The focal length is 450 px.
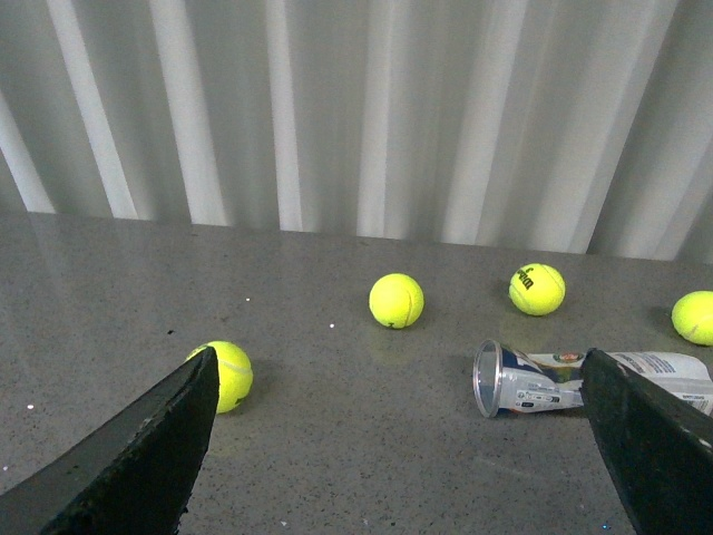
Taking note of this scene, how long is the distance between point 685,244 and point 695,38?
1.044 feet

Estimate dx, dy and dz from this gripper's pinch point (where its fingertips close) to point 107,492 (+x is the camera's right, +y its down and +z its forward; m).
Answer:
(-0.044, 0.010, -0.039)

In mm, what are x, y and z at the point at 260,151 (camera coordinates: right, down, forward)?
(-150, -193, 695)

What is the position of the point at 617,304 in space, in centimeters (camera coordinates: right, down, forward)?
(37.1, 4.3, 62.5)

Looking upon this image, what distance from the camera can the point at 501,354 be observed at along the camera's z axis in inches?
16.70

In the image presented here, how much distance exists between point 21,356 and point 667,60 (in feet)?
2.896

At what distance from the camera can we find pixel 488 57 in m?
0.600

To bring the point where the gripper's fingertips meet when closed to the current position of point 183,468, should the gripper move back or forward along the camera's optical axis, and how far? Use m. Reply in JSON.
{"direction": "back", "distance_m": 0.018}

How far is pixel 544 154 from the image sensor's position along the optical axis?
0.675 meters

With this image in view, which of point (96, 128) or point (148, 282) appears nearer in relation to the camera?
point (148, 282)

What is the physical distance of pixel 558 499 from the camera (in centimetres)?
37.0

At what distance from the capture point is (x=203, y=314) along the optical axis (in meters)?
0.556

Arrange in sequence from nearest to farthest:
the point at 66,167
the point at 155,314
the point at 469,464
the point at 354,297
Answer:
1. the point at 469,464
2. the point at 155,314
3. the point at 354,297
4. the point at 66,167

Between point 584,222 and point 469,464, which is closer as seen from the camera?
point 469,464

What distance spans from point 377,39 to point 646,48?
0.351m

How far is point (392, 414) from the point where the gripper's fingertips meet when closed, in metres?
0.358

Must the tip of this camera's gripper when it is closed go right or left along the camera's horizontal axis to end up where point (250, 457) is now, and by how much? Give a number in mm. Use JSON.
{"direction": "left", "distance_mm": 102}

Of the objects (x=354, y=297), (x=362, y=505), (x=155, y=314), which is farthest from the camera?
(x=354, y=297)

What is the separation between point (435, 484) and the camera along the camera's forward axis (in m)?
0.376

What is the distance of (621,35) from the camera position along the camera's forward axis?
0.571 metres

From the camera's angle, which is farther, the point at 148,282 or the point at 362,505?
the point at 148,282

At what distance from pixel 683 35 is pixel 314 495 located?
2.340ft

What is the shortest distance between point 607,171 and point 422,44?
0.333 m

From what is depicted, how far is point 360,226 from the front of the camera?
2.452 ft

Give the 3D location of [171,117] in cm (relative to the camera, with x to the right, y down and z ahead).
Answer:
(-28.5, -24.1, 68.2)

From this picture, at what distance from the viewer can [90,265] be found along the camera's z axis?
2.101 ft

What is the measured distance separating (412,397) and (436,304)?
17.6 centimetres
